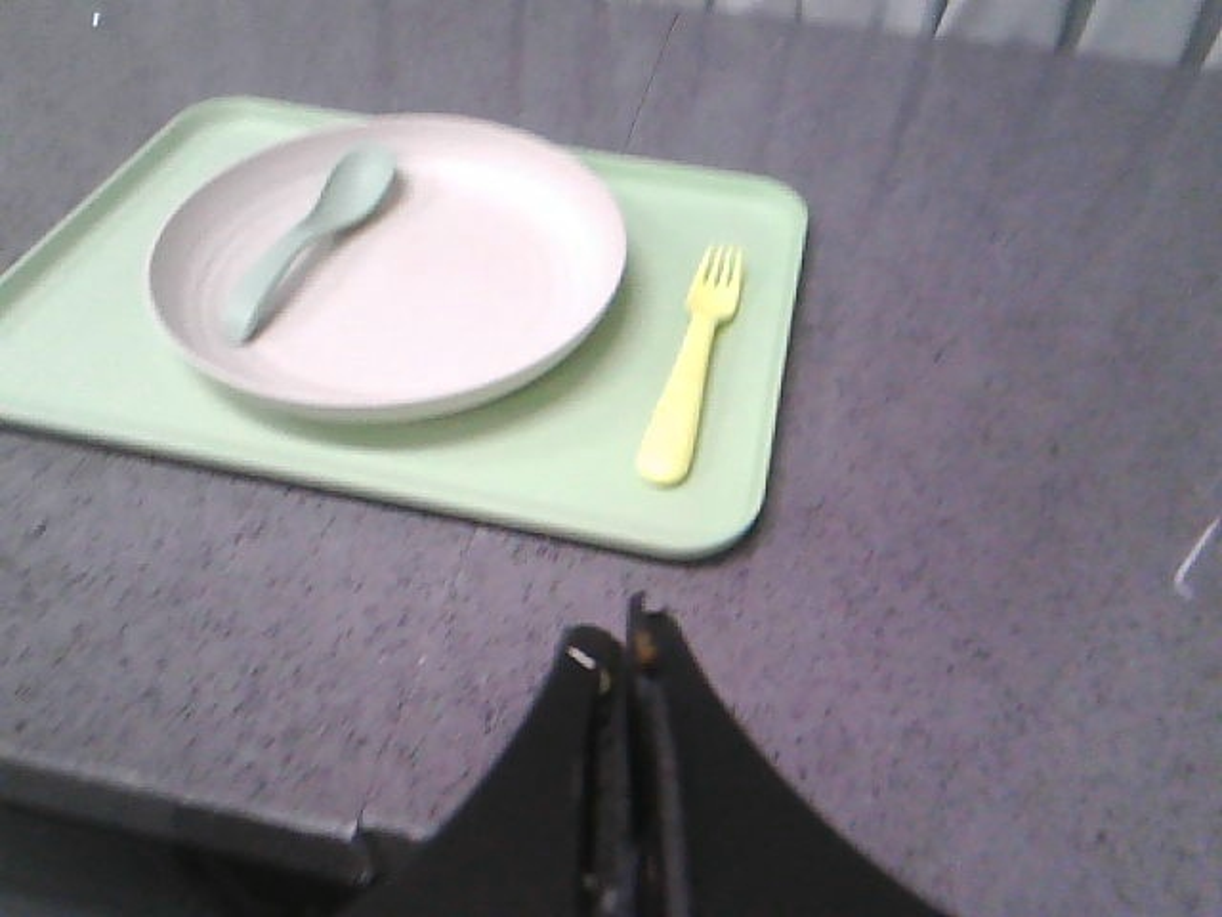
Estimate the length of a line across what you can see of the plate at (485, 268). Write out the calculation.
Physical size ≈ 22.0 cm
Edge pixels: (153, 313), (622, 227)
Size in the image = sqrt((622 - 153)^2 + (313 - 227)^2) = 477 px
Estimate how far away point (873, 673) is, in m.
0.337
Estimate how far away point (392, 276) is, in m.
0.482
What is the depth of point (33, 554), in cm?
36.2
